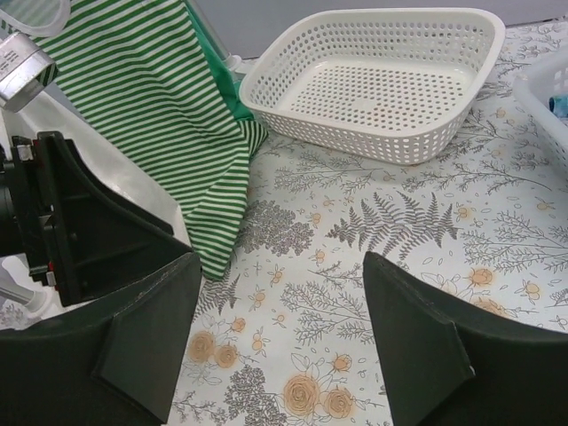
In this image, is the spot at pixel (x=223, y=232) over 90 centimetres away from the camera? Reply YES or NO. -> NO
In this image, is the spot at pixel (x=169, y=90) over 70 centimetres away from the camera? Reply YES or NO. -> NO
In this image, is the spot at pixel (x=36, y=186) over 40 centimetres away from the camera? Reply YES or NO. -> NO
